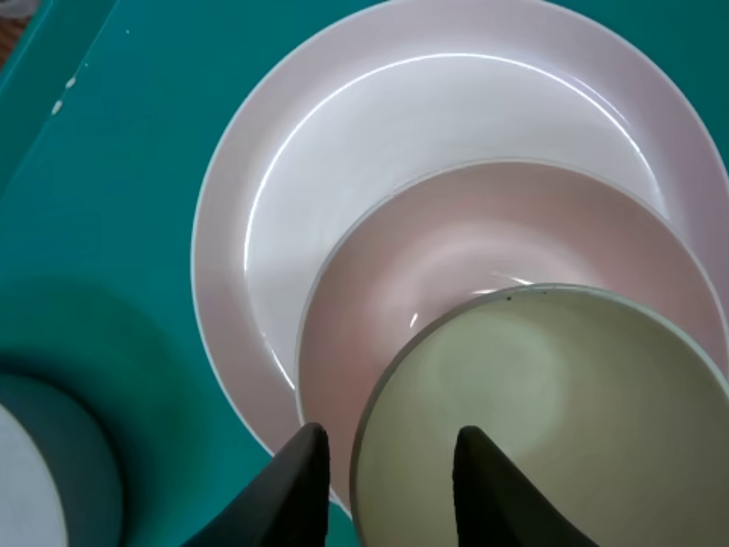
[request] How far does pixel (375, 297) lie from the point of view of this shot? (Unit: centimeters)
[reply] It's 17.3 centimeters away.
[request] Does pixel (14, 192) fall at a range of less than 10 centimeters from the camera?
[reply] nope
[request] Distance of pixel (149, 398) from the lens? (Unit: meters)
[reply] Depth: 0.200 meters.
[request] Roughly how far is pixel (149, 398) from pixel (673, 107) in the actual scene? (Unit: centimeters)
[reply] Around 22.4 centimeters, point to point.
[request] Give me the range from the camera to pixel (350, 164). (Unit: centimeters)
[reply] Roughly 18.8 centimeters.
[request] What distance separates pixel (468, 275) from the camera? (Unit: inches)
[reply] The camera is 7.0 inches from pixel (468, 275).
